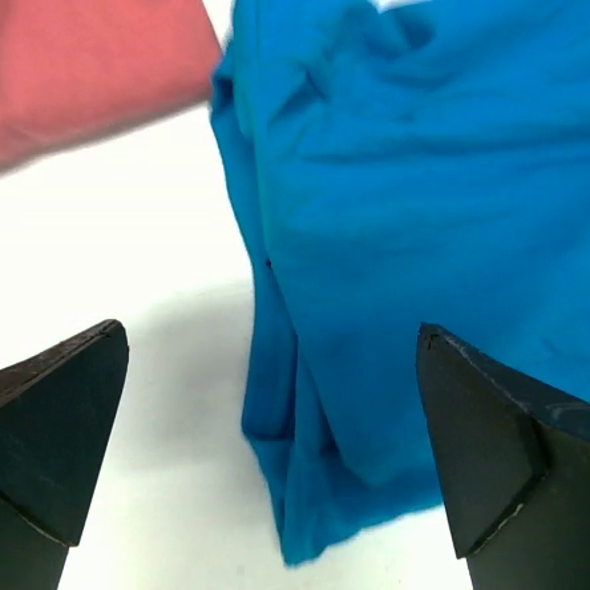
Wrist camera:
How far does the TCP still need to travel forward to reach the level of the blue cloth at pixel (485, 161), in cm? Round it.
8 centimeters forward.
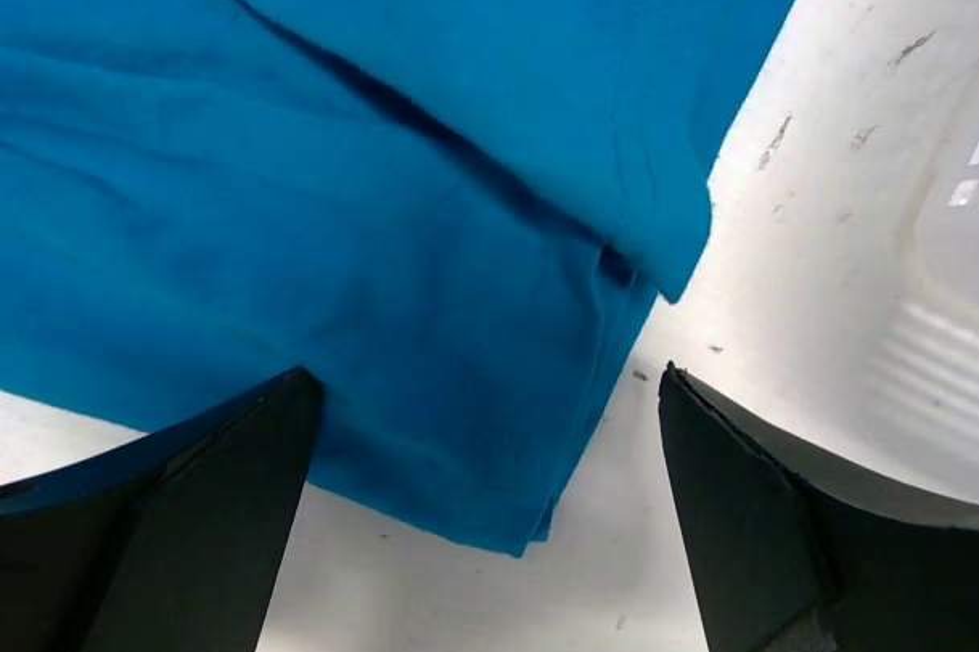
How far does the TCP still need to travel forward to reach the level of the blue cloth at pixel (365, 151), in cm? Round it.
4 centimeters forward.
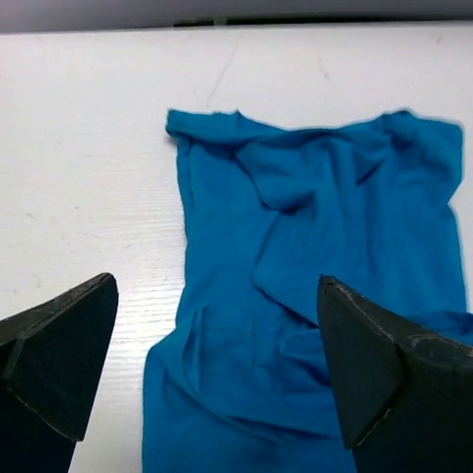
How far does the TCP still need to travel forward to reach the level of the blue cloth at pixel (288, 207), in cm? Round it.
12 centimeters forward.
